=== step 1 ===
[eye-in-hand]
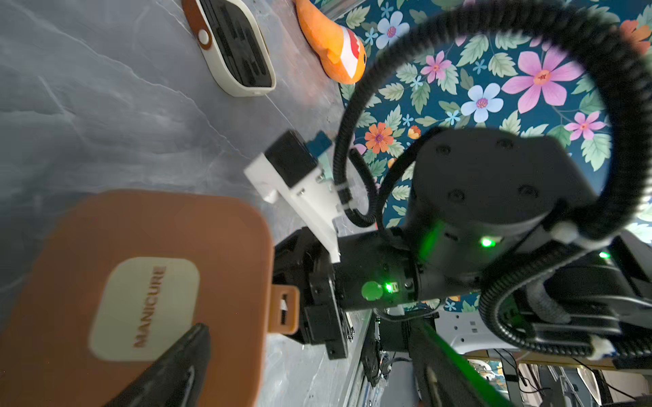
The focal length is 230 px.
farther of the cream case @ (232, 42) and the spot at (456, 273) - The cream case @ (232, 42)
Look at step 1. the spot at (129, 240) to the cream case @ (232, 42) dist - 10.0 inches
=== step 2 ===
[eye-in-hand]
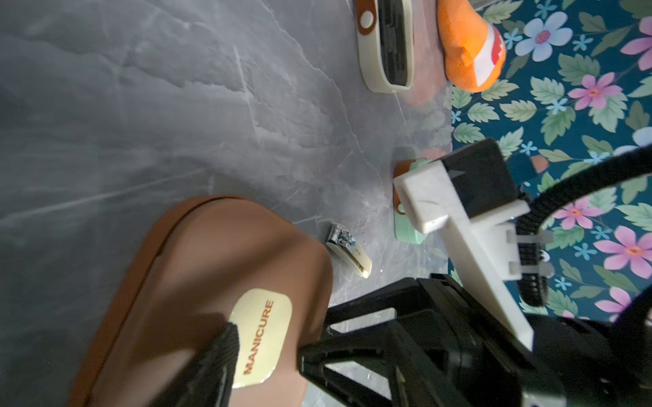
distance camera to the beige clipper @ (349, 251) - 7.9 inches
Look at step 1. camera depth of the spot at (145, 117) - 7.0 inches
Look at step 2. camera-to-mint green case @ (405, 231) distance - 11.8 inches
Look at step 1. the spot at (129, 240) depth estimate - 4.3 inches
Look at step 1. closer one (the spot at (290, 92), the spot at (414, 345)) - The spot at (414, 345)
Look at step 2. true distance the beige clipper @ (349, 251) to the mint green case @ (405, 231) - 5.3 inches
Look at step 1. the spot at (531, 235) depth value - 4.1 inches
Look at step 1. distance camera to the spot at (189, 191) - 7.8 inches
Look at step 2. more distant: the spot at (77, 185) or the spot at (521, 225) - The spot at (521, 225)
